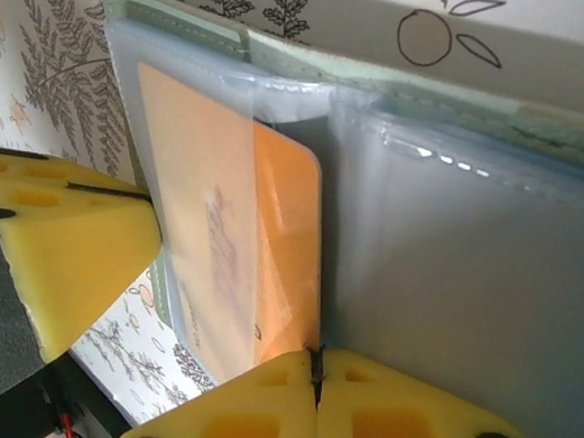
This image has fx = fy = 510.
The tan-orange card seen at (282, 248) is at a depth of 0.09 m.
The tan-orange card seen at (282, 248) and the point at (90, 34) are 0.09 m apart.
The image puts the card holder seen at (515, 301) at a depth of 0.07 m.
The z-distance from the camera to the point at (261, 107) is 0.08 m.
